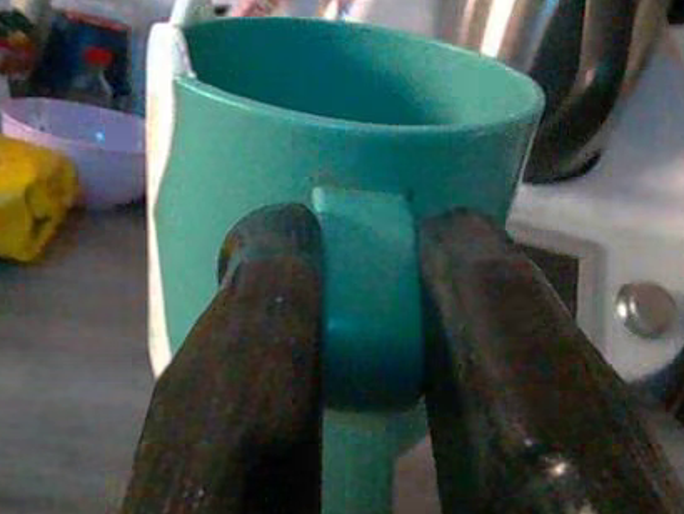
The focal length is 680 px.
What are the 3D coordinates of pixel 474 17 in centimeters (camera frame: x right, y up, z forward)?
(9.7, 17.6, 49.1)

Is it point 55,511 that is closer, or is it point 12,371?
point 55,511

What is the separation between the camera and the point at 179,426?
0.199 ft

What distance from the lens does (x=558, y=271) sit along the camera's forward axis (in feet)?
1.523

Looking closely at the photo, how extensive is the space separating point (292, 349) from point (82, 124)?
544 mm

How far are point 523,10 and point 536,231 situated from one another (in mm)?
151

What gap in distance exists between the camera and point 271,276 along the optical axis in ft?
0.251

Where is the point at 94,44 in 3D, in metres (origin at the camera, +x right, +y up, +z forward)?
(-0.228, 0.195, 0.591)

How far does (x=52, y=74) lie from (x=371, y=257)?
58.3 cm

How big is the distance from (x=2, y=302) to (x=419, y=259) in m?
0.323

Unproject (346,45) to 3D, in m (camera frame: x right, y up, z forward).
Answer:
(0.001, 0.058, 0.182)

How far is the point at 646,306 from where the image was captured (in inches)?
18.15

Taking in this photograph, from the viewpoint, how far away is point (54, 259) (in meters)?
0.414

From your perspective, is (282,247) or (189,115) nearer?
(282,247)

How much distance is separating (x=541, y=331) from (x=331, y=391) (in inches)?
1.10

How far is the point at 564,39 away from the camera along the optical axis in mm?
435

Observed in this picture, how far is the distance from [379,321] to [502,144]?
4.9 cm

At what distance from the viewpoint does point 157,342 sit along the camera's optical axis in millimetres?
152

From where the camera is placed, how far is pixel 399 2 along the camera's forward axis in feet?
1.744

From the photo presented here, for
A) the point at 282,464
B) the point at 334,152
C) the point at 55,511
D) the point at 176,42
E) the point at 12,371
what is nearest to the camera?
the point at 282,464

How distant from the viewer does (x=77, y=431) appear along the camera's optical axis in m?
0.279

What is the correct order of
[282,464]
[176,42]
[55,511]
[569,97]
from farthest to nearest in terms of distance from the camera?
[569,97] > [55,511] > [176,42] > [282,464]
